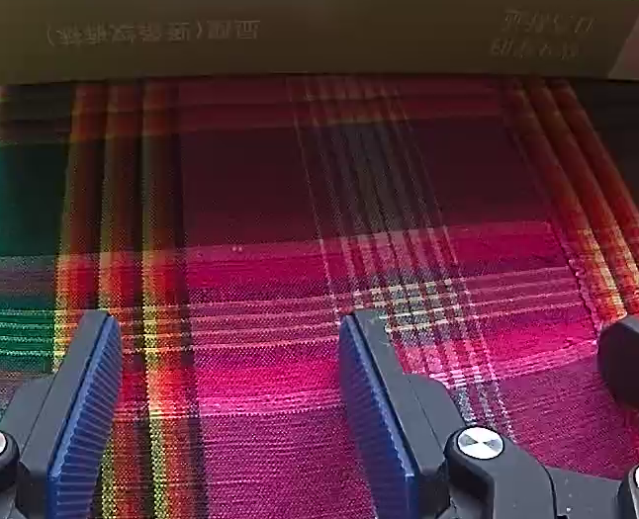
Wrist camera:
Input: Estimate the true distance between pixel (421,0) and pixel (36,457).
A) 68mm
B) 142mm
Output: B
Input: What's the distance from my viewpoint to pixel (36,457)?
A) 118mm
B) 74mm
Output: B
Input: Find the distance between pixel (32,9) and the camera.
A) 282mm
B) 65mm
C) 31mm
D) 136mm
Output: D
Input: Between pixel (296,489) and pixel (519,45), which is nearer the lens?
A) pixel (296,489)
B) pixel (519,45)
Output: A
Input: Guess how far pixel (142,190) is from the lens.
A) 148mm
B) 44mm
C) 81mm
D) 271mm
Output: A
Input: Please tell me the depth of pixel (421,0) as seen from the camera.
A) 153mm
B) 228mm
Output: A
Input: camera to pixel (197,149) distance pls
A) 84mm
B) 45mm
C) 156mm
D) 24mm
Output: C
